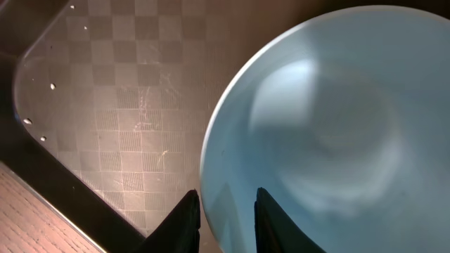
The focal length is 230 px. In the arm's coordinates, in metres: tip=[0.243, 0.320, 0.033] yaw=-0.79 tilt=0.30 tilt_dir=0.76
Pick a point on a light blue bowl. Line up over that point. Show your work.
Light blue bowl: pixel (328, 131)
Going straight down, the gripper lands at: (222, 209)
Gap right in the picture ≈ 0.056 m
Gap up in the picture ≈ 0.029 m
Picture right, in the arm's axes = (cos(yaw), sin(yaw)) = (cos(-0.79), sin(-0.79)) = (0.704, -0.710)
Picture up, in the arm's axes = (-sin(yaw), cos(yaw)) = (0.710, 0.704)
Move = gap right × picture right + gap up × picture up = 0.056 × (0.704, -0.710) + 0.029 × (0.710, 0.704) = (0.060, -0.019) m
Target = tip + move = (0.243, 0.320) + (0.060, -0.019) = (0.303, 0.301) m
Distance to move = √(0.060² + (-0.019)²) = 0.063 m
Lined up before the move (within 0.02 m)? 0.063 ≥ 0.02, so no
